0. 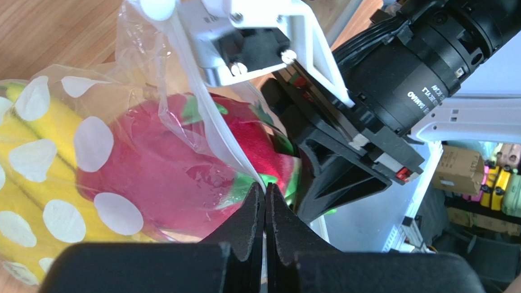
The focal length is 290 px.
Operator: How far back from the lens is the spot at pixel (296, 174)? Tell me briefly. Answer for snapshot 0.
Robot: About 0.2 metres from the camera.
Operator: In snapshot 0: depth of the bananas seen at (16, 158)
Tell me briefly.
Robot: 0.2 metres from the camera.
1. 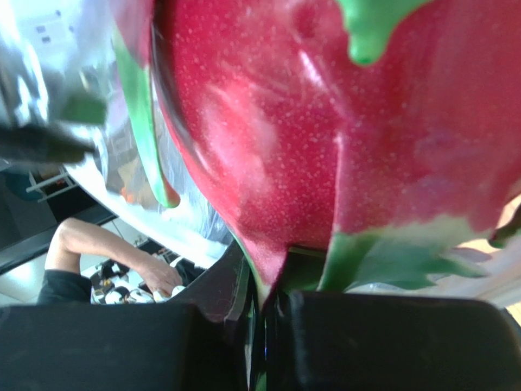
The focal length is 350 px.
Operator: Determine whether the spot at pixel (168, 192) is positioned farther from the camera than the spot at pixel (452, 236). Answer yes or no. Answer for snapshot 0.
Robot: no
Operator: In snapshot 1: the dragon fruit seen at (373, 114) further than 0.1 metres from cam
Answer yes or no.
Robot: no
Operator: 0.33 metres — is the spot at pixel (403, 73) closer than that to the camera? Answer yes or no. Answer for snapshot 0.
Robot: yes
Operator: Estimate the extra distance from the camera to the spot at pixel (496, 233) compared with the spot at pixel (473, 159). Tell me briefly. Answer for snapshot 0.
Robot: Around 0.5 metres deeper.
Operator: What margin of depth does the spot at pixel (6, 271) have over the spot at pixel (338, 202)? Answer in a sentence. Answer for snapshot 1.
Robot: Depth difference is 4.1 metres.
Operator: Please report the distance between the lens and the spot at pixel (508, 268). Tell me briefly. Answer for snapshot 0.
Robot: About 2.5 metres from the camera.
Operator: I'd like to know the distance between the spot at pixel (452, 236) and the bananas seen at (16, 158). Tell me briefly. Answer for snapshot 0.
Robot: 3.5 metres
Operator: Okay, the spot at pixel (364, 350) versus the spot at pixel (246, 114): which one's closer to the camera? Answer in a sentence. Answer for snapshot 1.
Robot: The spot at pixel (364, 350) is nearer the lens.
